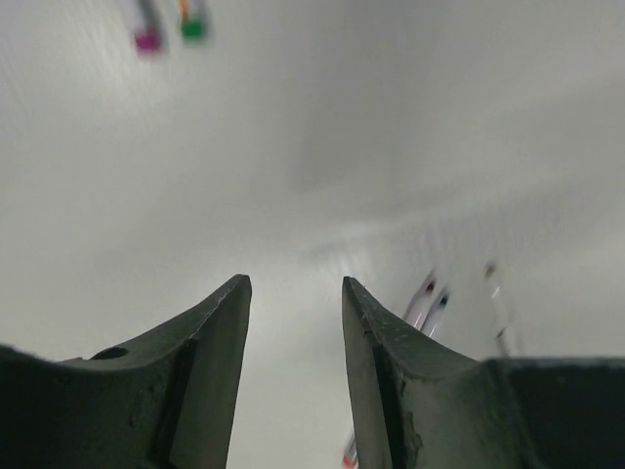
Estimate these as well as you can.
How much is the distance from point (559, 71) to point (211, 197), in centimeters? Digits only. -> 16.3
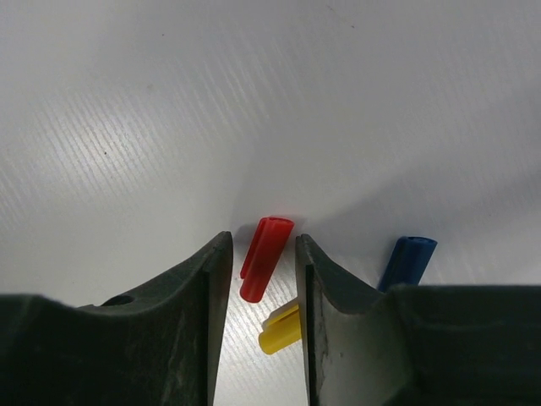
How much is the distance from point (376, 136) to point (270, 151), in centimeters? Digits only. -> 4.5
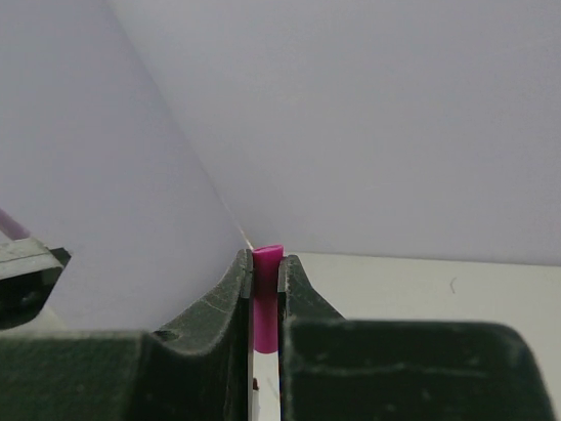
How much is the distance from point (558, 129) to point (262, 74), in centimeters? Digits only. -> 43.1
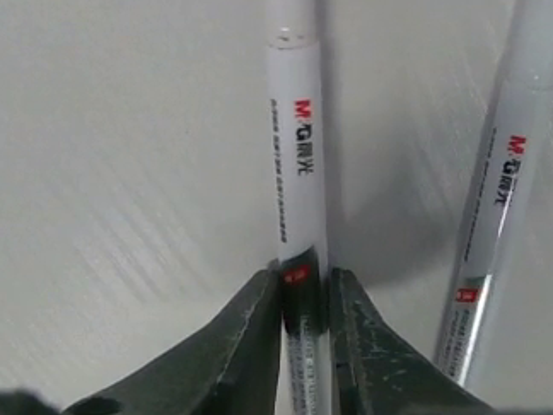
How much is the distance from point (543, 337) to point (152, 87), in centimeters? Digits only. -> 10.5
